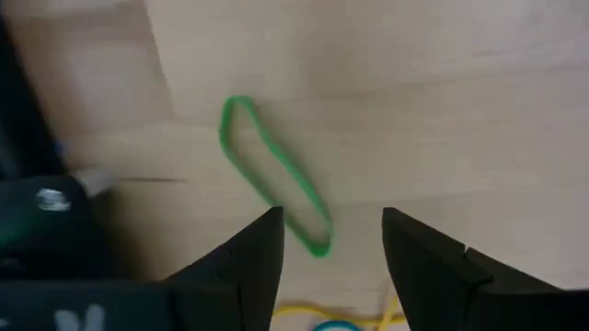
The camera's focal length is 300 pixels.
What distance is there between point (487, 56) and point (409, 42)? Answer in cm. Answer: My estimate is 2.9 cm.
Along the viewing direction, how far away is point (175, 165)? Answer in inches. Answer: That's 5.2 in.
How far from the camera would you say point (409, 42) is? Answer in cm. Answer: I'd estimate 10.9 cm.
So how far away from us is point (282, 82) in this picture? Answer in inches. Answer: Point (282, 82) sits about 4.6 in away.
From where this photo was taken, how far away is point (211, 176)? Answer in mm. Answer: 131 mm, roughly.
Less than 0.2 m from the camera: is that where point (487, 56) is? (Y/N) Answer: Y
